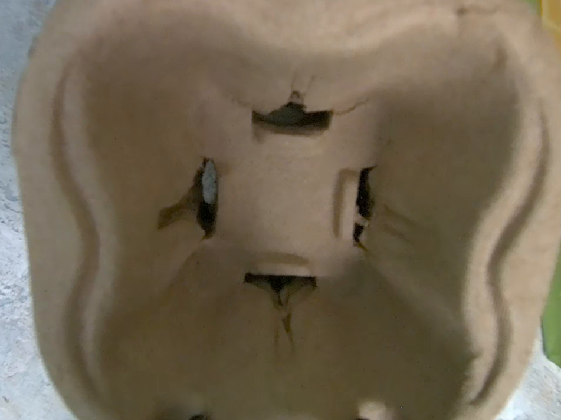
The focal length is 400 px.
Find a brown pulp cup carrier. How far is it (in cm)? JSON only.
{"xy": [292, 141], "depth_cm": 10.9}
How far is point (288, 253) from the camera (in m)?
0.120
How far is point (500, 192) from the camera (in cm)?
7.6
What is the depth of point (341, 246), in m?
0.118
